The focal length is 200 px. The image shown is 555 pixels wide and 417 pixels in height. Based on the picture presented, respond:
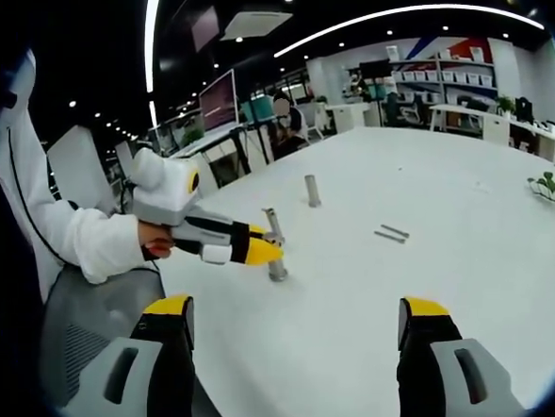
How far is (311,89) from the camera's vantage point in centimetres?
507.9

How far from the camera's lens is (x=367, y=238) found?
278mm

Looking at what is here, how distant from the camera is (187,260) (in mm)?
355

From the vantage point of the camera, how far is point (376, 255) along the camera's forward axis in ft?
0.80

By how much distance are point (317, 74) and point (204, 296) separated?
20.816ft

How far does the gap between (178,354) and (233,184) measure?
2.076 ft

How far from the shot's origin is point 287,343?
0.570ft

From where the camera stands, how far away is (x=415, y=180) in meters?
0.38

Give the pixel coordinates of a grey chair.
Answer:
[77,350]

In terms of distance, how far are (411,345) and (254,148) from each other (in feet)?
7.38

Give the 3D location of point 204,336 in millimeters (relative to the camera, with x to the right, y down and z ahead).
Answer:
(-93, 158, 200)

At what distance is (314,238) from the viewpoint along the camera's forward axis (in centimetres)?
31.7

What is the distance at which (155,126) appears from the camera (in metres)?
4.26

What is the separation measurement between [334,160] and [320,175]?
4.66 inches

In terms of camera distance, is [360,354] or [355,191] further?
[355,191]

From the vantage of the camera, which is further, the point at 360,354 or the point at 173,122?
the point at 173,122

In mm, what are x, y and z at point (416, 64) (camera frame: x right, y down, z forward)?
(3520, -3769, 3158)

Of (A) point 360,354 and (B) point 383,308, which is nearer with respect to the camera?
(A) point 360,354
